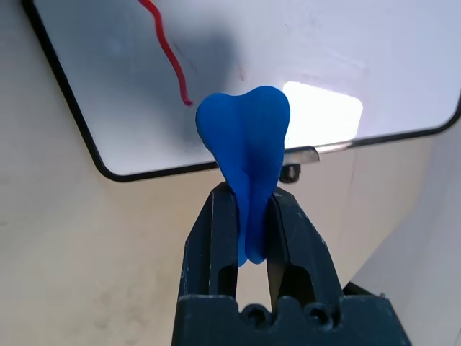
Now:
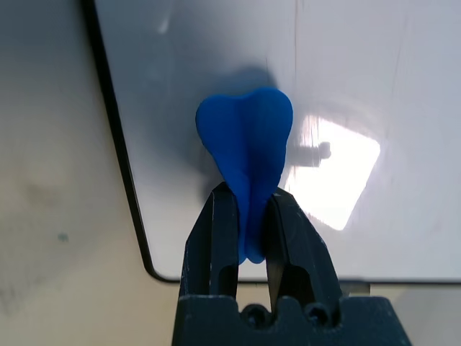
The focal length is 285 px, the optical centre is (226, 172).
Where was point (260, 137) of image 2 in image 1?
moved
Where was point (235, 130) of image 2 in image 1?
moved
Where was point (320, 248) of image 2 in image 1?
on the gripper
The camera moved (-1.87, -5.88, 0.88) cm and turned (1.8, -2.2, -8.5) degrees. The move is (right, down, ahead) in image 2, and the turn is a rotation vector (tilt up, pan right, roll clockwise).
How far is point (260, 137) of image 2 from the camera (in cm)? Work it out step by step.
Same point in image 1: it moved, so can't triangulate
Depth by eye ≈ 10.2 cm
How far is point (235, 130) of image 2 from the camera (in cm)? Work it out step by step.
Same point in image 1: it moved, so can't triangulate
Depth by eye ≈ 10.1 cm
